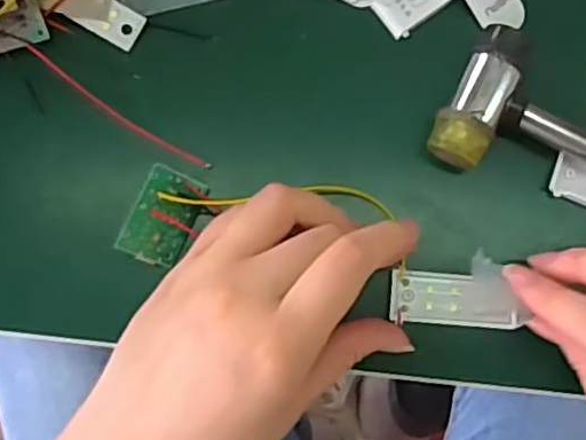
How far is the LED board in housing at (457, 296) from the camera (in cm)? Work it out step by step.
Endpoints: (389, 302), (525, 310)
Real size ≈ 5.5 cm
Apparent size = √((525 - 389)² + (310 - 302)²) = 136 px
Focal length ≈ 720 px
Distance = focal length · real size / apparent size = 720 · 5.5 / 136 = 29.1 cm
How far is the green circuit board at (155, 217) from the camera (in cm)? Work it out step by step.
Endpoints: (185, 175), (140, 262)
Real size ≈ 3.8 cm
Apparent size = √((185 - 140)² + (262 - 175)²) = 98 px
Distance = focal length · real size / apparent size = 720 · 3.8 / 98 = 27.9 cm
